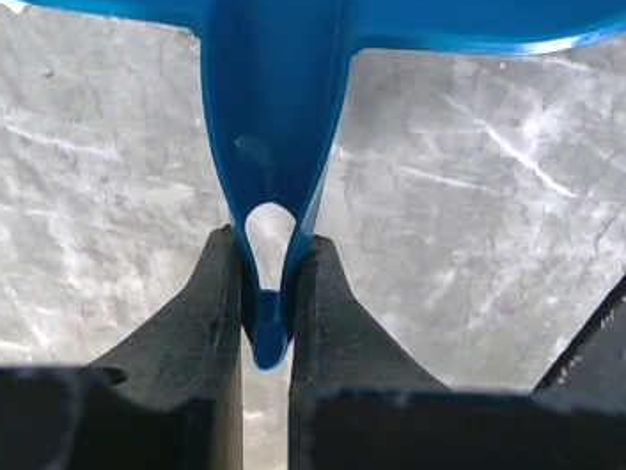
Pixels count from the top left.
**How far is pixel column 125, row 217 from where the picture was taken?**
192 mm

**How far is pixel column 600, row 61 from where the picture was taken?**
152 mm

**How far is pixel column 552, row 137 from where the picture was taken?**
170 mm

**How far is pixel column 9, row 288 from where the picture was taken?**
218 mm

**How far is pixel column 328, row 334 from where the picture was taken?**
92 mm

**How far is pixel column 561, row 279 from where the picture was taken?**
216 mm

